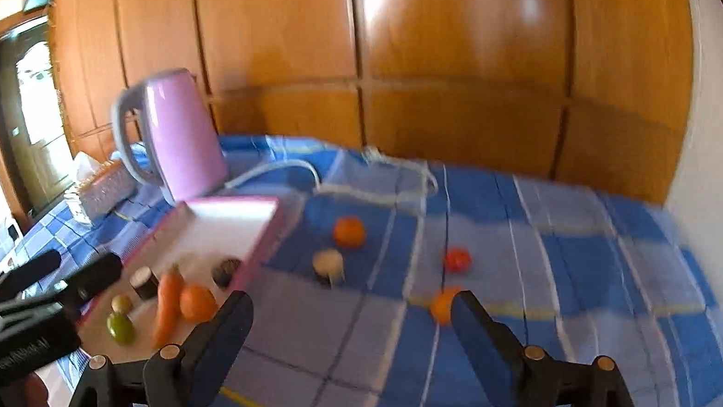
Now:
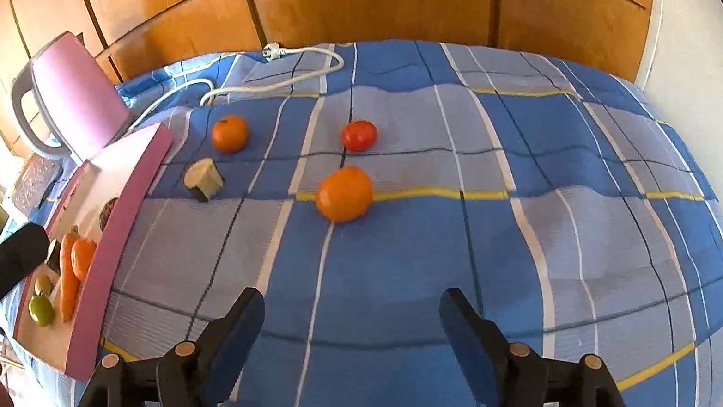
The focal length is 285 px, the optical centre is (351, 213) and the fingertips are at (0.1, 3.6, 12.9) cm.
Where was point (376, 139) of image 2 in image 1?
[468, 264]
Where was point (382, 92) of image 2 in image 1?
[471, 223]
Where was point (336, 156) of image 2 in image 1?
[438, 271]
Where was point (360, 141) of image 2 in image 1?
[457, 264]
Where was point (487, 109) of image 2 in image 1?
[546, 247]
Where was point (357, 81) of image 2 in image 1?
[452, 211]
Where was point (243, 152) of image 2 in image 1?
[359, 251]
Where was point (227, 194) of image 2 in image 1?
[348, 284]
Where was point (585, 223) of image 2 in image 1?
[604, 338]
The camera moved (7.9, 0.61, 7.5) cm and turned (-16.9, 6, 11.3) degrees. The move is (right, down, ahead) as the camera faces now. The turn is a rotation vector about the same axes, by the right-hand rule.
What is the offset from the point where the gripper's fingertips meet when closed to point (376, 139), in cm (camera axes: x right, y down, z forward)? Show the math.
Match in image 1: (468, 264)
Lens distortion: too large to triangulate
Estimated depth ≈ 23.5 cm
Right of the camera = (x - centre x) · depth / focal length = (376 - 351) · 23.5 / 285 = 2.1 cm
Down from the camera = (y - centre y) · depth / focal length = (139 - 213) · 23.5 / 285 = -6.1 cm
From the fingertips = (right, down, depth) - fingertips = (2.1, -6.1, 23.5) - (0.1, 3.6, 12.9) = (2.0, -9.7, 10.6) cm
If I closed now, would that point be between the fingertips? no
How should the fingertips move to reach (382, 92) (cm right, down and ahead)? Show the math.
Match in image 1: (471, 223)
Lens distortion: too large to triangulate
Estimated depth ≈ 28.7 cm
Right of the camera ≈ 3.4 cm
Down from the camera ≈ -13.1 cm
From the fingertips = (right, down, depth) - fingertips = (3.4, -13.1, 28.7) - (0.1, 3.6, 12.9) = (3.3, -16.7, 15.8) cm
If I closed now, would that point be between the fingertips? no
